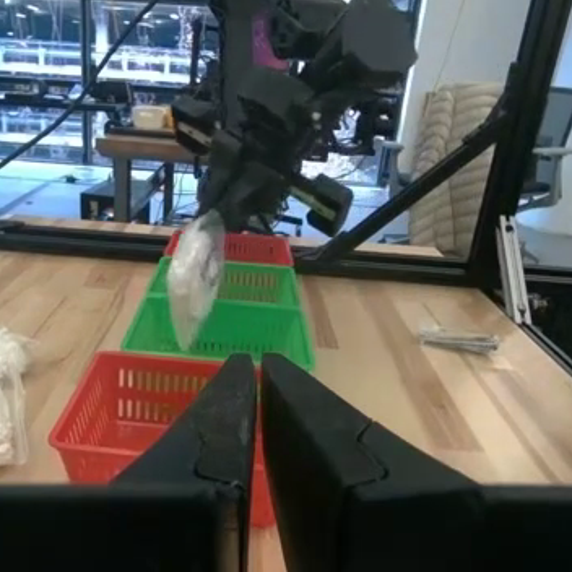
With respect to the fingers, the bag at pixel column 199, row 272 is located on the left.
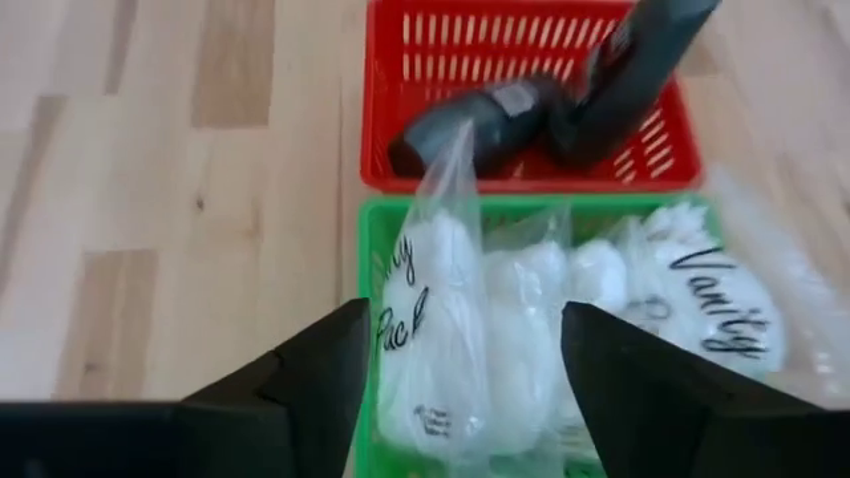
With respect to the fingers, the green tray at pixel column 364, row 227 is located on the left.
